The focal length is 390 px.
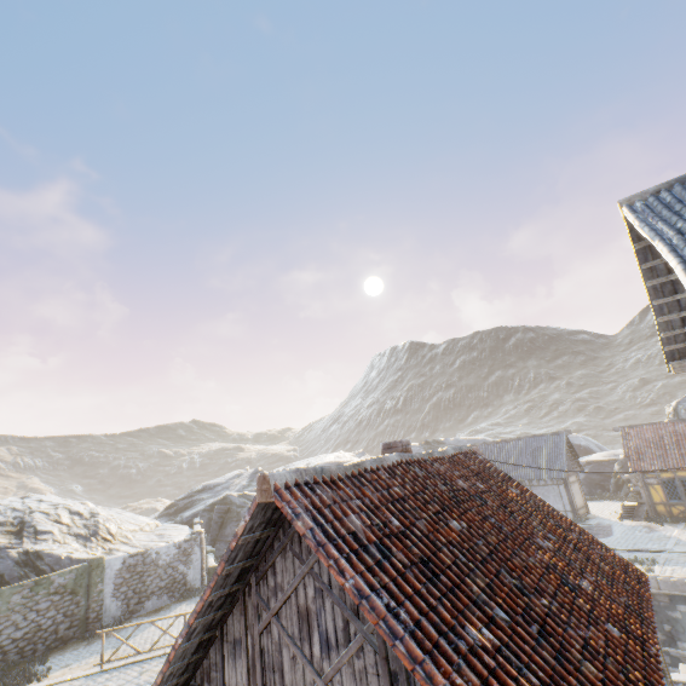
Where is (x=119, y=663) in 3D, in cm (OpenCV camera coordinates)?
(-837, 1195, 1410)

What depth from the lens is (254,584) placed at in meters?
5.31

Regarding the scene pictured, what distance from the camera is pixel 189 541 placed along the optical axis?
74.0 ft

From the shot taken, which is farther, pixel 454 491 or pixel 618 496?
pixel 618 496

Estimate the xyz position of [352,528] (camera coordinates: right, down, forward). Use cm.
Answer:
(10, 219, 459)

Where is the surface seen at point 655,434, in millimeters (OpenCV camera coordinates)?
(20826, 6213, 26983)

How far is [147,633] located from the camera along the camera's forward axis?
1685 cm

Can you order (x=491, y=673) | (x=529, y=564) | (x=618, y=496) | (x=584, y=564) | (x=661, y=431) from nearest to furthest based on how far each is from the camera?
1. (x=491, y=673)
2. (x=529, y=564)
3. (x=584, y=564)
4. (x=661, y=431)
5. (x=618, y=496)

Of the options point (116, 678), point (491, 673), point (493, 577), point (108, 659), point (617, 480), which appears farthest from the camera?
point (617, 480)

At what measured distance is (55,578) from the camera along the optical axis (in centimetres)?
1699

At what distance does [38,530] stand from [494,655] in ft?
96.0

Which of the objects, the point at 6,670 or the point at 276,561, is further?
the point at 6,670

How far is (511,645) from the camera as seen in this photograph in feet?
13.6

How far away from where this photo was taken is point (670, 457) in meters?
25.2

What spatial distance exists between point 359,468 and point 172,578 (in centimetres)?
2116

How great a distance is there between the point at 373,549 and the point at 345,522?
1.43 feet

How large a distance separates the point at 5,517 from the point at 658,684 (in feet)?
108

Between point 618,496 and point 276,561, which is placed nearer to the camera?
point 276,561

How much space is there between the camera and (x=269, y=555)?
5.28 meters

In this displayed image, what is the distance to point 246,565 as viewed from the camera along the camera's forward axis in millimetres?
5186

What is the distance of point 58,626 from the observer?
16.7 meters

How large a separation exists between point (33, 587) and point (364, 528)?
1987 centimetres

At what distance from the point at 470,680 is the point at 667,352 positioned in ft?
26.6
